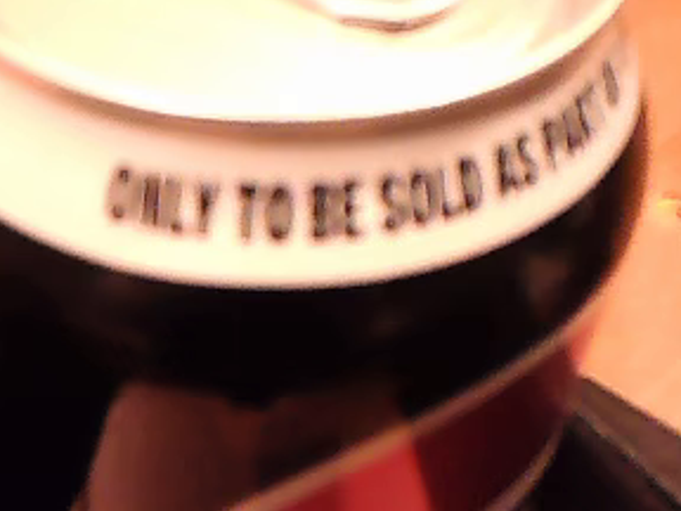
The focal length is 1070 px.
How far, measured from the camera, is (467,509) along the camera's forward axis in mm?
88

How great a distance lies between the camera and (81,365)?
68mm

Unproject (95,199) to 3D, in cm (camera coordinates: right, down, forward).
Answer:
(-1.5, -0.3, 6.4)

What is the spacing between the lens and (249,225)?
0.06m

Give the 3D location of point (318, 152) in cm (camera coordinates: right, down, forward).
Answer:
(-0.1, -0.6, 6.5)

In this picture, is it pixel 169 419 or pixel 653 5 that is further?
pixel 653 5

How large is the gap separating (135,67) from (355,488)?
0.03 metres

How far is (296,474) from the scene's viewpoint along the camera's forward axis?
75mm

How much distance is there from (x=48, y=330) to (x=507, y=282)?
30mm

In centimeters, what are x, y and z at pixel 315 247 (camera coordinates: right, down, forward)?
(-0.1, 0.0, 6.5)

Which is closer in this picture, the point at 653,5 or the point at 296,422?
the point at 296,422

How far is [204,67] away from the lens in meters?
0.07

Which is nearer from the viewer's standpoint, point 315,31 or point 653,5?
point 315,31

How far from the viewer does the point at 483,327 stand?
73 mm

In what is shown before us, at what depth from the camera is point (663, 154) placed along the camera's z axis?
0.27m

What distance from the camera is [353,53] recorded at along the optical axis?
0.227ft

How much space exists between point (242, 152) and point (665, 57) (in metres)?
0.25

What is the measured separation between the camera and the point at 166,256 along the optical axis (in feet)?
0.21

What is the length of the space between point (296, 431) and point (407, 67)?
2.5cm
